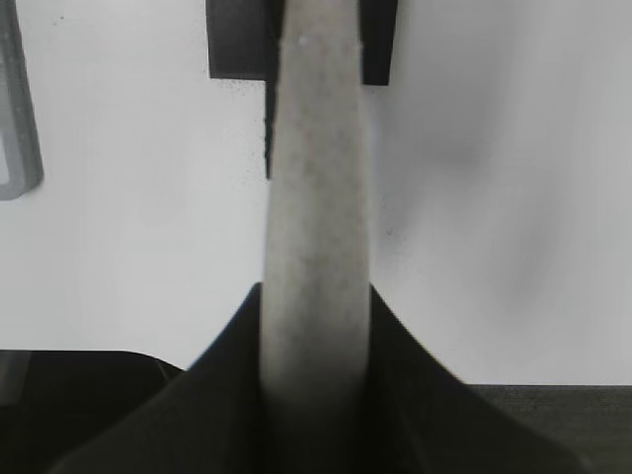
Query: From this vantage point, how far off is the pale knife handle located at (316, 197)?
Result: Roughly 7.5 cm.
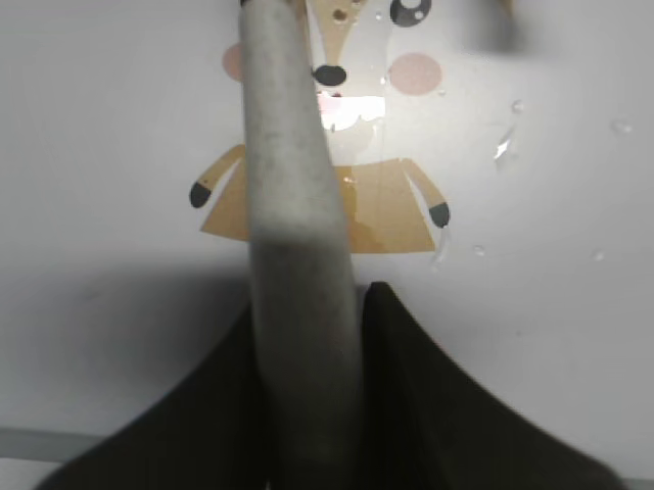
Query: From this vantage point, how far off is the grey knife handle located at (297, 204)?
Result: Roughly 9.2 cm.
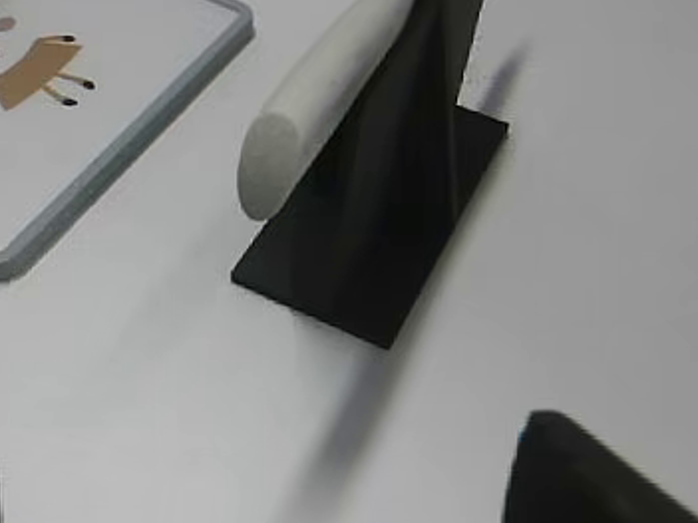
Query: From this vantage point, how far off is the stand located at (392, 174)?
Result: Roughly 42.0 cm.
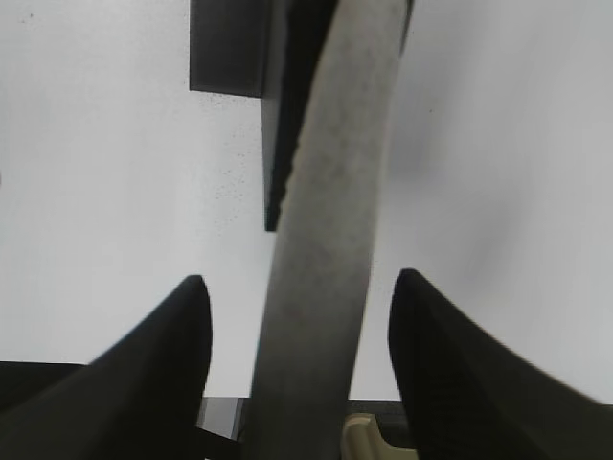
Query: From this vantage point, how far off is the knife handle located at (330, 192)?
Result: Roughly 7.4 cm.
